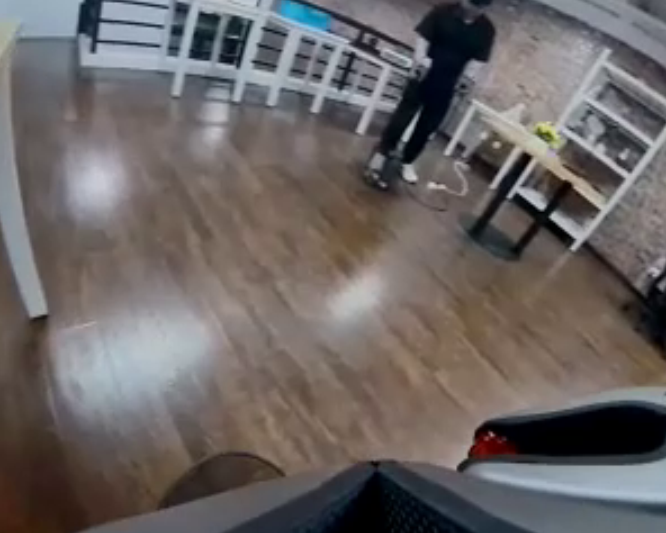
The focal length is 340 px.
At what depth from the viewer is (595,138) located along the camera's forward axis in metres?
2.965

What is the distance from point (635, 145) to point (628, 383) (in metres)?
2.839

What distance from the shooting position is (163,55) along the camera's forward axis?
2.669m

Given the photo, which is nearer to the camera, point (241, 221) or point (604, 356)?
point (241, 221)

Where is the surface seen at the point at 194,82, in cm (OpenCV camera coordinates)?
(-124.0, -163.4, 275.8)

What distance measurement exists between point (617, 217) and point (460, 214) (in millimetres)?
2410

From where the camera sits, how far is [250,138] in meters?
2.188

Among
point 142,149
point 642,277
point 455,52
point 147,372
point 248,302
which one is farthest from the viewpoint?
point 642,277

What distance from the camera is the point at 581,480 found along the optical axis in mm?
81

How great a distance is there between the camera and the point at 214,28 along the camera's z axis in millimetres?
2842

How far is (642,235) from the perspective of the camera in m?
2.951

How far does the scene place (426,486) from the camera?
80 mm

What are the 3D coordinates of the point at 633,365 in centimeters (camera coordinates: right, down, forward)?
(208.6, 67.0, 176.4)

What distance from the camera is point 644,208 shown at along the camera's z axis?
2.899 m

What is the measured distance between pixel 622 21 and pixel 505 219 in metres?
3.009

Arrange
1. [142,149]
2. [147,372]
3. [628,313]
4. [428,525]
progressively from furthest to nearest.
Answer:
1. [628,313]
2. [142,149]
3. [147,372]
4. [428,525]

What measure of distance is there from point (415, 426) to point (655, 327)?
3.110m

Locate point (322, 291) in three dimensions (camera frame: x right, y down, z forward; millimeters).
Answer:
(-40, 95, 1309)

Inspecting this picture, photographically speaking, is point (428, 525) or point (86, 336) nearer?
point (428, 525)

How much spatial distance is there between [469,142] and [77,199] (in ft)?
14.223

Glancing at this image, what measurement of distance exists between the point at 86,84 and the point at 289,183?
1786mm

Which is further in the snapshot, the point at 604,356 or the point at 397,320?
the point at 604,356

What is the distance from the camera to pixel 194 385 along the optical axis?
852mm
